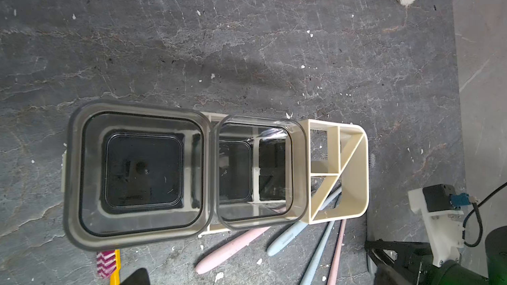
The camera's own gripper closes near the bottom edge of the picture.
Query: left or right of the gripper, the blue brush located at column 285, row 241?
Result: Right, I think.
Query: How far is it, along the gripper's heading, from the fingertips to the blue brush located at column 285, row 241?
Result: 15.4 centimetres or so.
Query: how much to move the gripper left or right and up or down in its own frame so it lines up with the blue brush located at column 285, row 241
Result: Move the gripper 2.8 centimetres to the right and 14.0 centimetres down.
